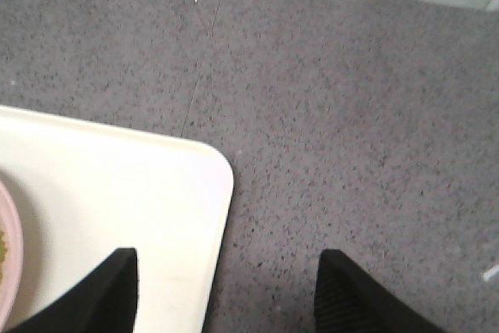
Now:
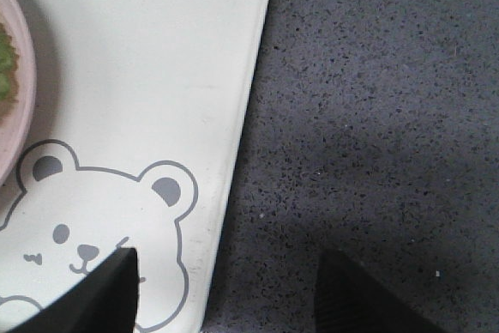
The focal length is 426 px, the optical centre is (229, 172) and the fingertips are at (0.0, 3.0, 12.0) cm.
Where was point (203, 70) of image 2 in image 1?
[171, 264]
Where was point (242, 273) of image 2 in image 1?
out of view
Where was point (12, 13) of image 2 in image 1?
[7, 210]
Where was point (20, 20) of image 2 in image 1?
[13, 216]
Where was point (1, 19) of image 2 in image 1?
out of view
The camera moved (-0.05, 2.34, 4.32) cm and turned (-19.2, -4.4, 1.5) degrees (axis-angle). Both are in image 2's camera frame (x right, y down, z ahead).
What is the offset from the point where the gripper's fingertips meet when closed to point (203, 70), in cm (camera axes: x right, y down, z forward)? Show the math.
Same point in image 1: (171, 264)
Lens distortion: small
With the camera's turn undone = (171, 264) rotated by (19.2, 4.4, -1.5) degrees = (205, 120)
Parallax in y = 120 - 70 = 50 px
Pixels from centre = 120 - 172 = -52 px
Depth = (focal length · move down - pixels from centre · move ahead) / parallax = (426 · 2.34 - (-52) · 4.32) / 50 = (996.84 - (-224.64)) / 50 = 1221.48 / 50 = 24.4 cm
Right of the camera = (x - centre x) · depth / focal length = (203 - 229) · 24.4 / 426 = -1.5 cm
Down from the camera = (y - centre y) · depth / focal length = (70 - 172) · 24.4 / 426 = -5.8 cm
From the fingertips = (right, down, depth) - fingertips = (-1.5, -5.8, 24.4) - (0.0, 3.0, 12.0) = (-1.5, -8.8, 12.4) cm
Between the fingers? no
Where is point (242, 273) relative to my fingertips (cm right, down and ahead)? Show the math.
Same point in image 1: out of view, so can't triangulate
Depth by eye ≈ 22.1 cm
Right of the camera = (x - centre x) · depth / focal length = (242 - 229) · 22.1 / 426 = 0.7 cm
Down from the camera = (y - centre y) · depth / focal length = (273 - 172) · 22.1 / 426 = 5.2 cm
From the fingertips = (right, down, depth) - fingertips = (0.7, 5.2, 22.1) - (0.0, 3.0, 12.0) = (0.7, 2.2, 10.1) cm
Between the fingers? no
